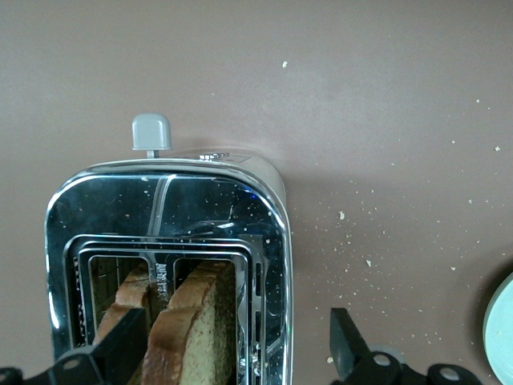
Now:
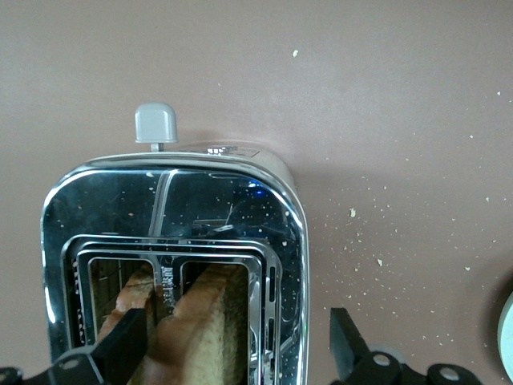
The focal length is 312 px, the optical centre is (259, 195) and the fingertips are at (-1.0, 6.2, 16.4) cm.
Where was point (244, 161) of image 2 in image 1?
[232, 166]
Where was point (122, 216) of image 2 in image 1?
[119, 217]
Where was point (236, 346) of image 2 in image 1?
[226, 342]
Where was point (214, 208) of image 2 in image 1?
[203, 209]
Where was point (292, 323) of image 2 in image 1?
[278, 317]
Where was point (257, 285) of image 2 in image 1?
[244, 280]
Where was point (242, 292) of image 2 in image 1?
[231, 290]
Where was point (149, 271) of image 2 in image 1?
[145, 268]
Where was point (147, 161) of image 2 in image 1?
[143, 167]
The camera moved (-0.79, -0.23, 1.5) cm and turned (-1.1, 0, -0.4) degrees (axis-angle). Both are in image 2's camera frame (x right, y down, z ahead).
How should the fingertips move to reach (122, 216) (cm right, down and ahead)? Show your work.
Match in image 1: (119, 217)
Lens distortion: small
Corrected for the turn = (119, 217) rotated by (1.1, 0, 0.4) degrees = (119, 210)
Shift in y = 210 − 216 = -6 px, too small to triangulate
Depth by eye ≈ 16.1 cm
Right of the camera = (x − centre x) × depth ÷ focal length = (122 − 259) × 16.1 ÷ 312 = -7.1 cm
Down from the camera = (y − centre y) × depth ÷ focal length = (216 − 195) × 16.1 ÷ 312 = 1.1 cm
Offset = (right, down, depth) − fingertips = (-7.1, 1.1, 16.1) − (-1.0, 6.2, 16.4) = (-6.1, -5.1, -0.3) cm
If I closed now, would that point be between the fingertips? no
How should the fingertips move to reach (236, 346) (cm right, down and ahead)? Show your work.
Match in image 1: (226, 342)
Lens distortion: small
Corrected for the turn = (226, 342) rotated by (1.1, 0, 0.4) degrees = (225, 335)
Shift in x = 225 − 236 = -11 px
Pixels from centre = 225 − 259 = -34 px
Depth = (focal length × move right − pixels from centre × move ahead) ÷ shift = (312 × (-0.79) − (-34) × 1.5) ÷ (-11) = (-246.48 − (-51)) ÷ (-11) = -195.48 ÷ (-11) = 17.8 cm
Right of the camera = (x − centre x) × depth ÷ focal length = (236 − 259) × 17.8 ÷ 312 = -1.3 cm
Down from the camera = (y − centre y) × depth ÷ focal length = (346 − 195) × 17.8 ÷ 312 = 8.6 cm
Offset = (right, down, depth) − fingertips = (-1.3, 8.6, 17.8) − (-1.0, 6.2, 16.4) = (-0.3, 2.4, 1.4) cm
If I closed now, would that point be between the fingertips? no
